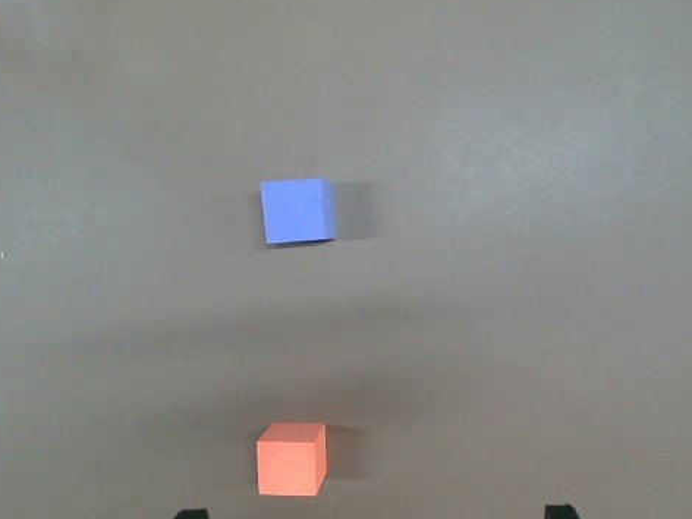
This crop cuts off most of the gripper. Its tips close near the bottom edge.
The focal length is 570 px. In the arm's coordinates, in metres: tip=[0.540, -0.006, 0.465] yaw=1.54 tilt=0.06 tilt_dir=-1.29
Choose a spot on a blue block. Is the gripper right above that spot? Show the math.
Blue block: pixel (296, 205)
Where the gripper would land: (427, 307)
Offset right in the image ≈ -0.123 m
Offset up in the image ≈ 0.109 m
Image right, in the arm's axes = (cos(yaw), sin(yaw)) = (cos(1.54), sin(1.54)) = (0.031, 1.000)
Image up, in the arm's axes = (-sin(yaw), cos(yaw)) = (-1.000, 0.031)
Move = offset right × image right + offset up × image up = -0.123 × (0.031, 1.000) + 0.109 × (-1.000, 0.031) = (-0.113, -0.120) m
New position = tip + move = (0.540, -0.006) + (-0.113, -0.120) = (0.427, -0.126) m
Length of the move = √((-0.113)² + (-0.120)²) = 0.165 m
Lined up (within 0.02 m)? 0.165 ≥ 0.02, so no
